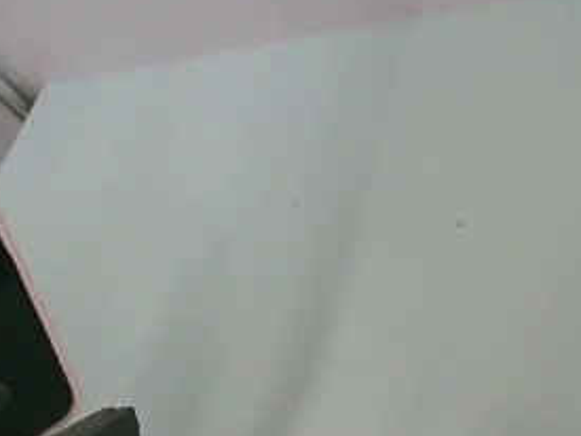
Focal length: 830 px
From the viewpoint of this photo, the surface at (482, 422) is 48.3 centimeters away.
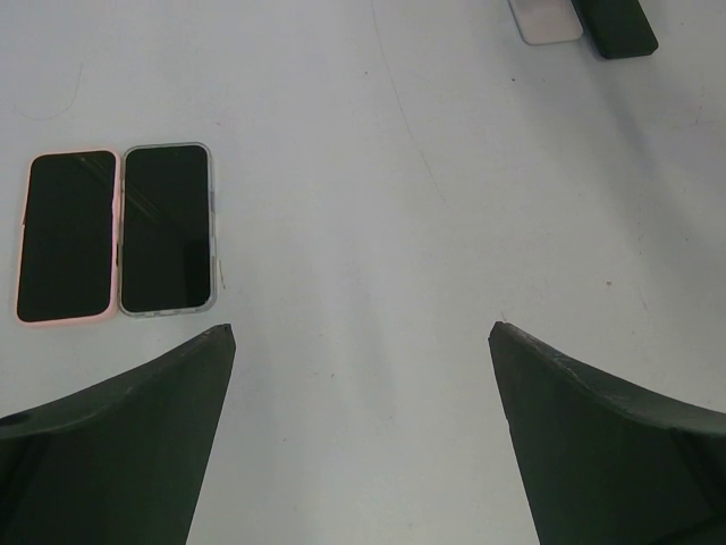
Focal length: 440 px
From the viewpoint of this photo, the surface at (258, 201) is 38.7 centimeters away.
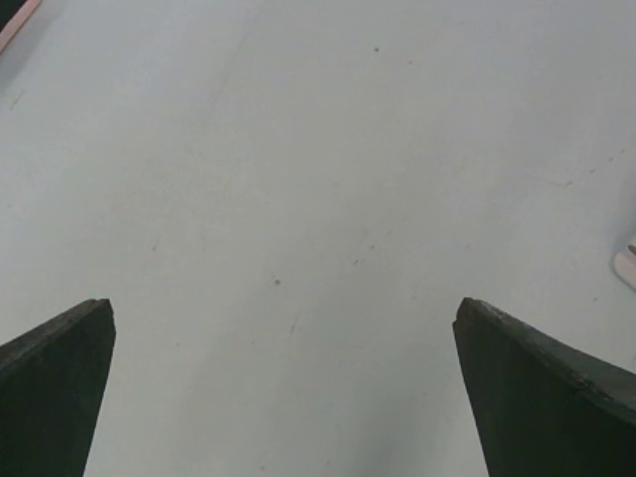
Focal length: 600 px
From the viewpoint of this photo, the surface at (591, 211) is 40.9 centimeters away.
